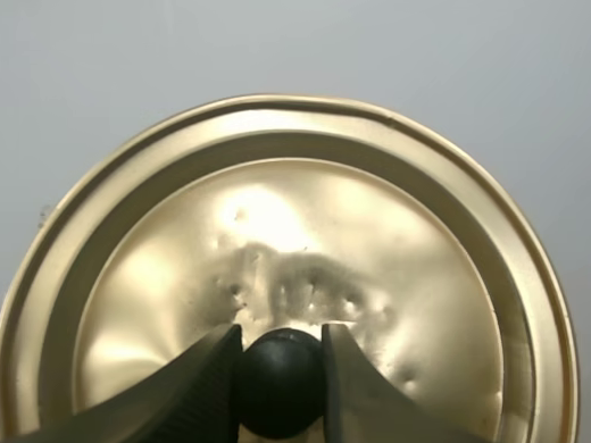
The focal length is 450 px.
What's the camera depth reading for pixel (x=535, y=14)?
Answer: 24.4 centimeters.
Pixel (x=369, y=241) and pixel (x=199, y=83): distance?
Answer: 15.5 centimeters.
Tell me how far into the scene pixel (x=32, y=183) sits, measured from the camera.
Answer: 24.4 centimeters.
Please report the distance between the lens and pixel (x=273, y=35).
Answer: 25.3 centimeters.
